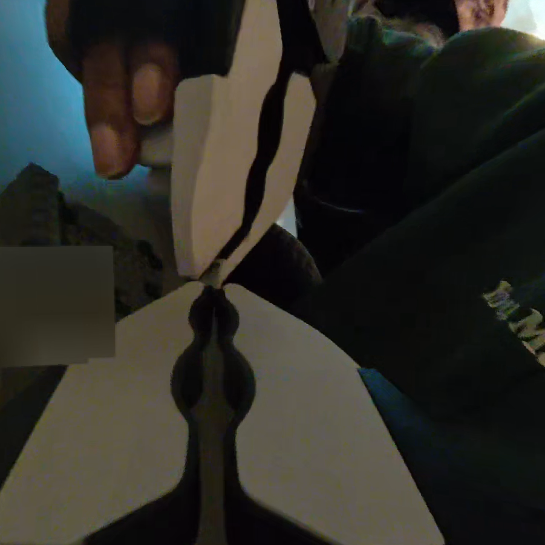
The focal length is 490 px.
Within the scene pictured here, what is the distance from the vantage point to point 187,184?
138mm

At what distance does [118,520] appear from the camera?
0.06 metres

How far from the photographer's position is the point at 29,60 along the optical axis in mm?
300

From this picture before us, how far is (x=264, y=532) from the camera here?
0.215ft

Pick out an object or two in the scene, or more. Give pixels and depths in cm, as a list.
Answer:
- dark studded baseplate (41,207): 22.4 cm

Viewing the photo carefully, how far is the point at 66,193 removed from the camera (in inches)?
10.36

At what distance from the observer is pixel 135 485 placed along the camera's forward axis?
66 millimetres

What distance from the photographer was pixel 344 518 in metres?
0.07

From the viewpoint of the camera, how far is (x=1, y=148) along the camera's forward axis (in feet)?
0.78

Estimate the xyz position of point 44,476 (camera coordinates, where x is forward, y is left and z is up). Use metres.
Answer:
(0.066, 0.034, -0.030)
